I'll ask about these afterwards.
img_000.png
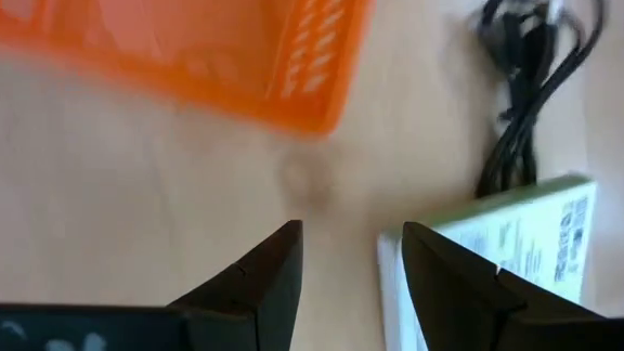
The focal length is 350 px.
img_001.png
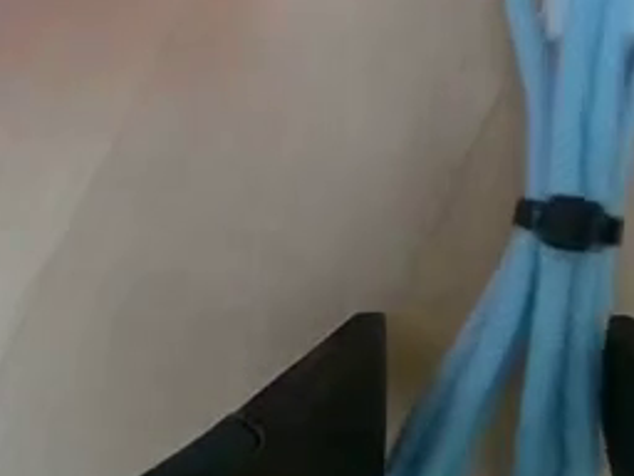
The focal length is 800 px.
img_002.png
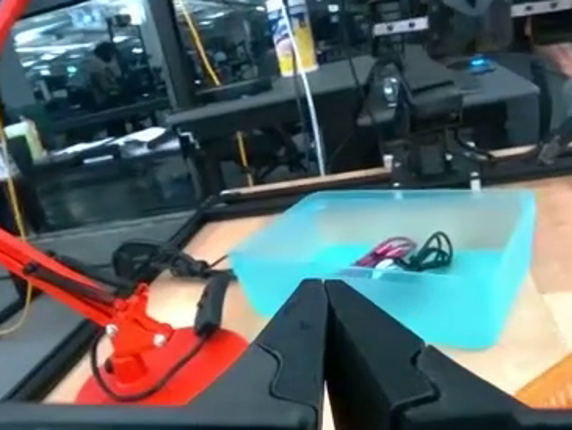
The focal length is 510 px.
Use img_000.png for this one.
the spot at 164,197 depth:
142 mm
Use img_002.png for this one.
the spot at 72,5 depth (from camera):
3554 mm
